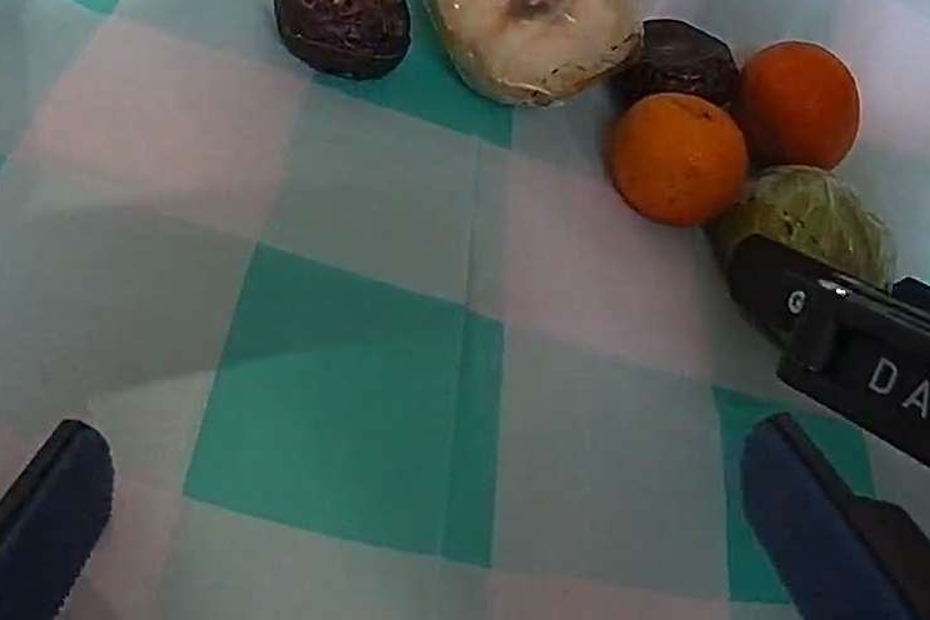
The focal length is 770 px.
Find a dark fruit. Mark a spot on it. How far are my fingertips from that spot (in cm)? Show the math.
Where the fingertips would meet: pixel (429, 412), depth: about 13.1 cm
Dark fruit: pixel (339, 13), depth: about 19.3 cm
Forward = object depth - fingertip depth = 19.3 - 13.1 = 6.2 cm
Right of the fingertips: about -2.3 cm
Down from the fingertips: about -8.6 cm
Straight-line distance = sqrt(forward^2 + right^2 + down^2) = sqrt(6.2^2 + (-2.3)^2 + (-8.6)^2) = 10.8 cm
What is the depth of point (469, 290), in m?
0.172
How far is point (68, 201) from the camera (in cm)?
14.8
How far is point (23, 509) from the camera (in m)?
0.083
